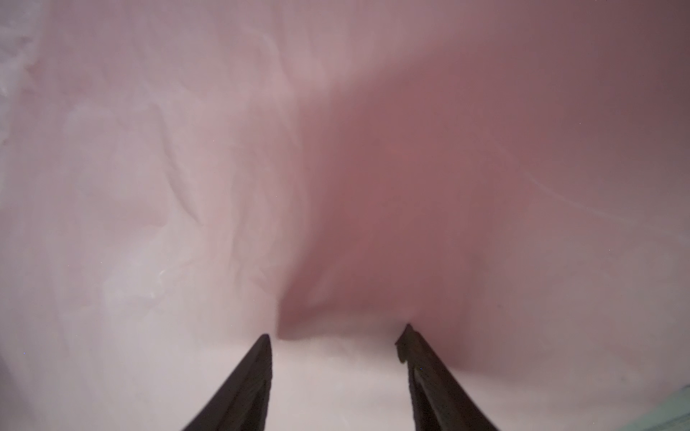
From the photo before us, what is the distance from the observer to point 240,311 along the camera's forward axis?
0.105m

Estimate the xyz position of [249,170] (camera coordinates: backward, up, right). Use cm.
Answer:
(-9.0, 1.3, -3.3)

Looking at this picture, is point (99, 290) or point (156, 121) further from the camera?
point (99, 290)

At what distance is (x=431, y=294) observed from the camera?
0.091 metres

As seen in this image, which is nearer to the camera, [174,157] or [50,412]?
[174,157]

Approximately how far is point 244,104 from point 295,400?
11.9 centimetres

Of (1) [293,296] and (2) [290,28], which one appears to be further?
(1) [293,296]

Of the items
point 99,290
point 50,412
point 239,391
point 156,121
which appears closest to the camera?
point 239,391

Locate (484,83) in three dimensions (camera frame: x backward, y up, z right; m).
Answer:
(-0.074, 0.036, 0.044)

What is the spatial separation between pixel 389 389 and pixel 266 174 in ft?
0.317

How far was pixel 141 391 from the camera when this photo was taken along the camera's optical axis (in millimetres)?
123

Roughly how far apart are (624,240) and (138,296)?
7.29 inches

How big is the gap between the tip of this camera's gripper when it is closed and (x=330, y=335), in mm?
7

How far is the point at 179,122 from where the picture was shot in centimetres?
8.9

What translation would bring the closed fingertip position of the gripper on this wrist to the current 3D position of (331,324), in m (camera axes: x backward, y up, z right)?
(-0.006, 0.006, -0.002)

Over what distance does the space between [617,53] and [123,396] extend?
238 mm

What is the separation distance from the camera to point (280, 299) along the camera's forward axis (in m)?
0.101

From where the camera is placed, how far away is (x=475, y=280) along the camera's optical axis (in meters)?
0.087

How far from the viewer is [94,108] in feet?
0.305

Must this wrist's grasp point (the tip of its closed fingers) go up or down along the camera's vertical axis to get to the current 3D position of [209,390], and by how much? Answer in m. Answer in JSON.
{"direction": "down", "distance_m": 0.031}

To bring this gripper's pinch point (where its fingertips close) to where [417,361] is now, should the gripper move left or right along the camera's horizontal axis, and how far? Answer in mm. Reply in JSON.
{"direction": "right", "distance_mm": 28}

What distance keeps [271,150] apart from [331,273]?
1.93 inches

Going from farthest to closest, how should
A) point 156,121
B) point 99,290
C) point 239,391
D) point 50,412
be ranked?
point 50,412 → point 99,290 → point 156,121 → point 239,391

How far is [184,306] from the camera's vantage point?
4.23 inches

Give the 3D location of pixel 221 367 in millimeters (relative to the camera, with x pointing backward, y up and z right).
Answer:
(-112, -68, -54)

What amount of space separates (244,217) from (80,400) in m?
0.146

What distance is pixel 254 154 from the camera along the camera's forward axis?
0.088 m
